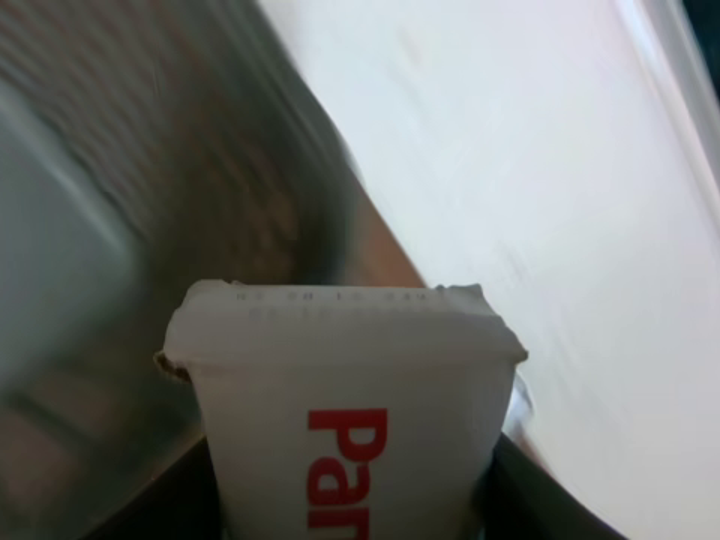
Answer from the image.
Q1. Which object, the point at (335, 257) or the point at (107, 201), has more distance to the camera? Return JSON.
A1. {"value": "point at (335, 257)"}

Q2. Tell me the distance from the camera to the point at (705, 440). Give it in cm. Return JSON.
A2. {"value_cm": 59.6}

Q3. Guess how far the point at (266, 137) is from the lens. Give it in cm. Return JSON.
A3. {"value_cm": 53.7}

